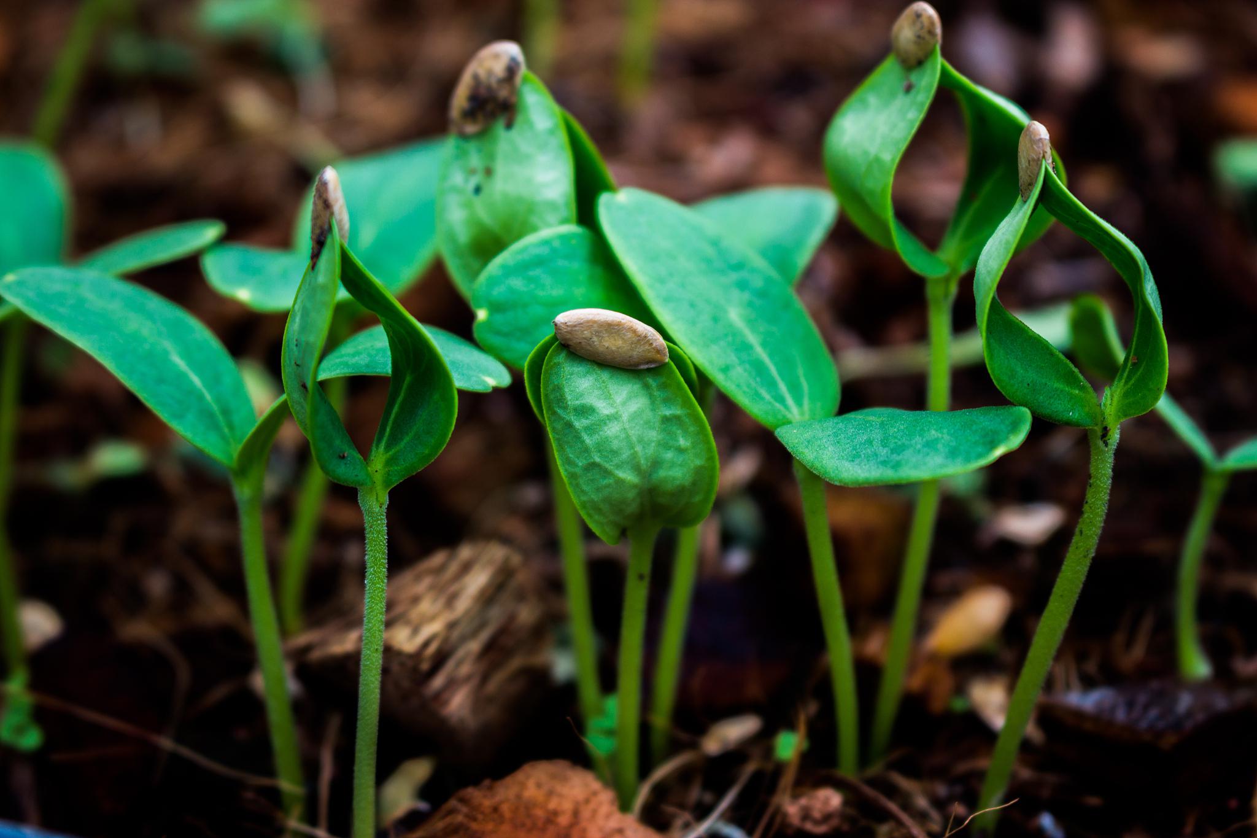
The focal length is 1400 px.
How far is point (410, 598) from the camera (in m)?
0.14
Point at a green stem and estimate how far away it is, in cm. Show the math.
Pixel: (918, 530)
Endpoints: (876, 760), (948, 278)
Apparent size = sqrt((948 - 876)^2 + (760 - 278)^2) = 487 px
True size: about 4.7 cm
Depth = focal length * true size / apparent size = 1400 * 4.7 / 487 = 13.5 cm
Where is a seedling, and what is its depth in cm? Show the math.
Pixel: (566, 278)
Endpoints: (515, 46), (661, 750)
Apparent size = sqrt((661 - 515)^2 + (750 - 46)^2) = 719 px
True size: about 6.6 cm
Depth = focal length * true size / apparent size = 1400 * 6.6 / 719 = 12.9 cm
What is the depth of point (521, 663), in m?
0.15
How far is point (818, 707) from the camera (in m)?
0.15
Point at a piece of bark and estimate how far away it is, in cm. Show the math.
Pixel: (450, 647)
Endpoints: (304, 675), (551, 625)
Apparent size = sqrt((551 - 304)^2 + (675 - 625)^2) = 252 px
True size: about 2.5 cm
Depth = focal length * true size / apparent size = 1400 * 2.5 / 252 = 13.9 cm
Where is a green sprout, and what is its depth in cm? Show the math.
Pixel: (1060, 403)
Endpoints: (989, 826), (1044, 132)
Apparent size = sqrt((1044 - 989)^2 + (826 - 132)^2) = 696 px
True size: about 5.5 cm
Depth = focal length * true size / apparent size = 1400 * 5.5 / 696 = 11.1 cm
